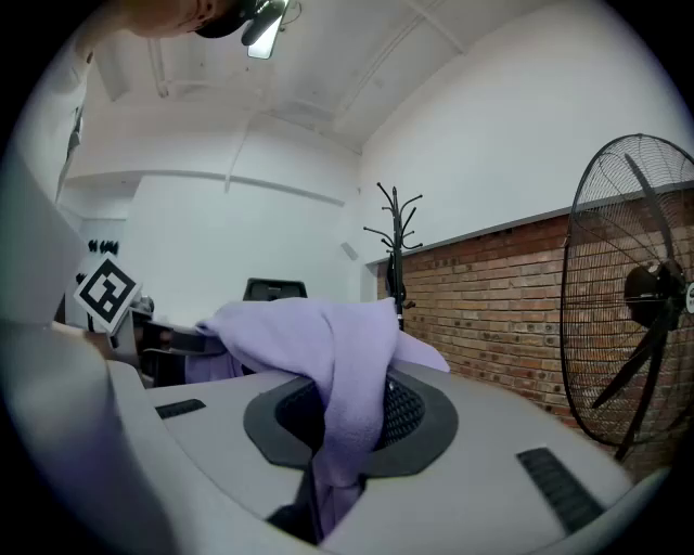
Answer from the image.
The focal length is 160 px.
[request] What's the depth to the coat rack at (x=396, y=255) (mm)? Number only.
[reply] 862
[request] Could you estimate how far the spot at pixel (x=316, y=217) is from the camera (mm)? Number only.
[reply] 1627
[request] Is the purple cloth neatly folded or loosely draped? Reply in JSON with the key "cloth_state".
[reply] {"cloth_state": "loosely draped"}
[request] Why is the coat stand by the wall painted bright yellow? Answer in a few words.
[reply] It isn't yellow; it's black.
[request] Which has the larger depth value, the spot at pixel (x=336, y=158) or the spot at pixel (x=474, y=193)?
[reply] spot at pixel (x=336, y=158)
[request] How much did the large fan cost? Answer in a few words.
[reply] Can't tell from the photo.
